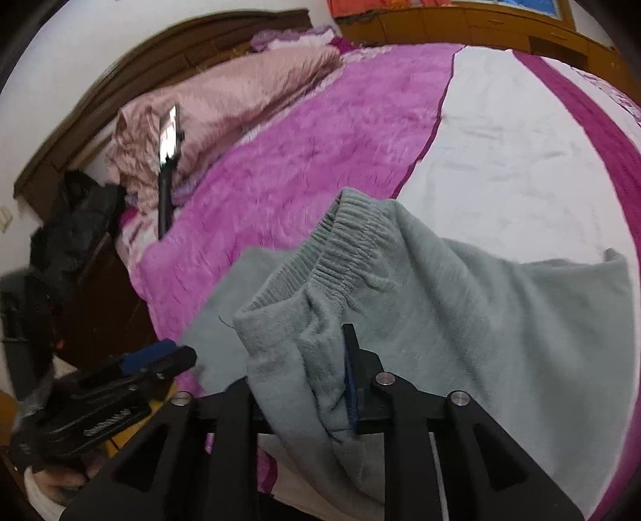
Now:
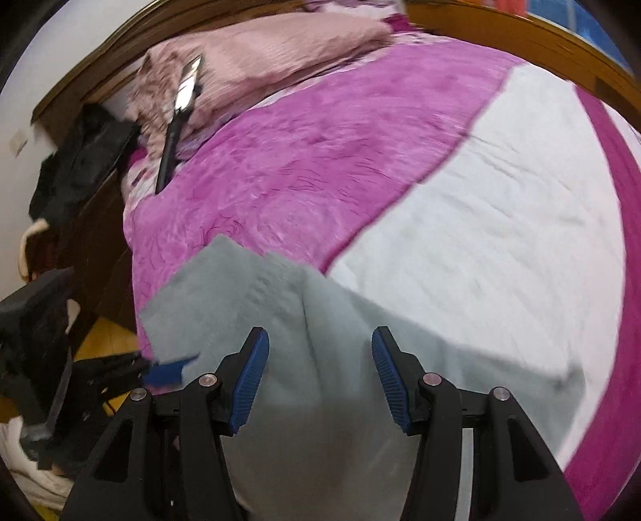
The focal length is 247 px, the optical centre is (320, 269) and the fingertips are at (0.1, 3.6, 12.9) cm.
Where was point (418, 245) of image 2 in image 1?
[439, 203]
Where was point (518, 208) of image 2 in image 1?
[506, 157]
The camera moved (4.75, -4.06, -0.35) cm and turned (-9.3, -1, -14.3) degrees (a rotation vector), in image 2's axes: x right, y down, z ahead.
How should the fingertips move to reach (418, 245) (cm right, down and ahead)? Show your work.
Match in image 1: (439, 203)
Lens distortion: too large to triangulate
Depth ≈ 18.9 cm
Right of the camera ≈ 7.9 cm
Down from the camera ≈ -2.0 cm
From the fingertips = (right, down, depth) − fingertips = (7.9, -2.0, 18.9) − (0.1, 3.6, 12.9) = (7.8, -5.6, 6.0) cm
Is that point where the fingertips would close? no
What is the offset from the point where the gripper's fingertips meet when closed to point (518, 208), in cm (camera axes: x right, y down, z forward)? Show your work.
Match in image 1: (506, 157)
Lens distortion: too large to triangulate
Depth ≈ 18.3 cm
Right of the camera ≈ 19.9 cm
Down from the camera ≈ -6.2 cm
From the fingertips = (right, down, depth) − fingertips = (19.9, -6.2, 18.3) − (0.1, 3.6, 12.9) = (19.8, -9.8, 5.4) cm
Is that point where the fingertips would close? no
